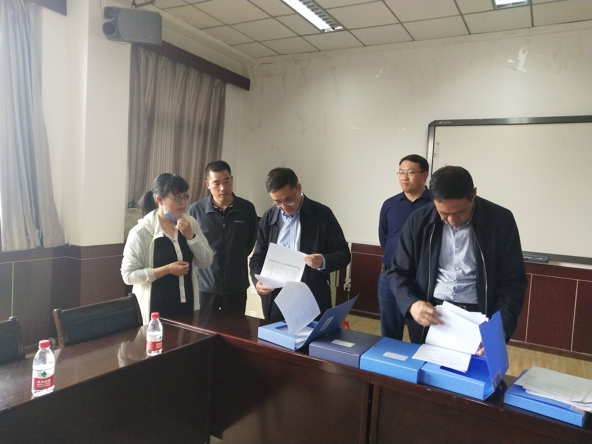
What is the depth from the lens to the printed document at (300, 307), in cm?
238.0
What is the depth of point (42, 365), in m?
1.62
